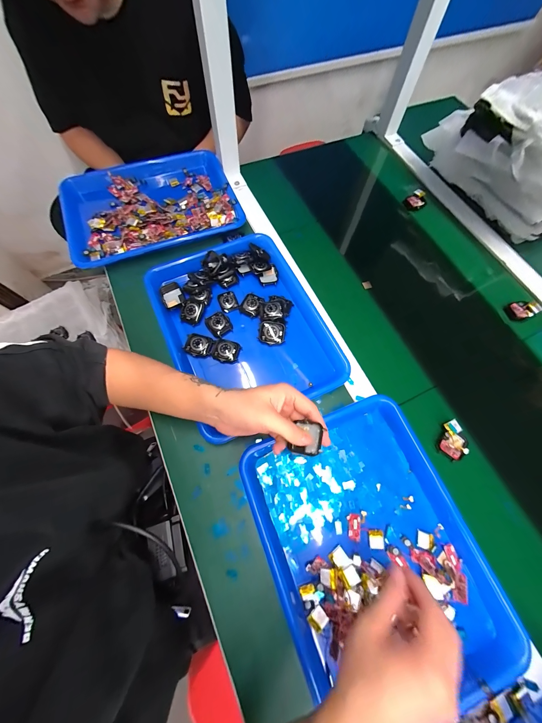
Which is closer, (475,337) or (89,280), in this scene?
(475,337)

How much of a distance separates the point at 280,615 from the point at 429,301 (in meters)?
0.962

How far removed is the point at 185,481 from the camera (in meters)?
0.355

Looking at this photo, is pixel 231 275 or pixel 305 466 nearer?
pixel 305 466

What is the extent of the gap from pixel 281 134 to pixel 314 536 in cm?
176.3

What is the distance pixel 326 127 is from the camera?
1.332 meters

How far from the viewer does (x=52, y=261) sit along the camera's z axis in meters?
1.169

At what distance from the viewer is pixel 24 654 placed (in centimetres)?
18.2

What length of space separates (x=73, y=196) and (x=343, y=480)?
774mm

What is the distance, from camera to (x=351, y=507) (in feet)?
1.122

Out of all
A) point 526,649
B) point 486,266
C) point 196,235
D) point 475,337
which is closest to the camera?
point 526,649

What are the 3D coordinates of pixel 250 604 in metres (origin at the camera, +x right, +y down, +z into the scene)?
(-0.026, 0.305, 0.313)

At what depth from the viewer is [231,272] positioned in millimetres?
459

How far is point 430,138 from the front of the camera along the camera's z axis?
21.92 inches

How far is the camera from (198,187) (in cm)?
54.4

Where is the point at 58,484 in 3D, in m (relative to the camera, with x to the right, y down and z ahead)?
(-0.218, 0.126, 0.255)

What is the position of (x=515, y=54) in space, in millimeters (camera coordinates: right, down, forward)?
(1084, -1358, 1101)

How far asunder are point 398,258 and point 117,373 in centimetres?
93.6

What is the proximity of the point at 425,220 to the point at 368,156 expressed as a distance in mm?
289

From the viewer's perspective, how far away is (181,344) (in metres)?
0.416

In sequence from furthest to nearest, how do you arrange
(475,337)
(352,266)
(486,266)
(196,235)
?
(352,266) → (475,337) → (486,266) → (196,235)

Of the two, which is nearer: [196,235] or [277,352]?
[277,352]

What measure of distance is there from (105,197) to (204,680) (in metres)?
1.029
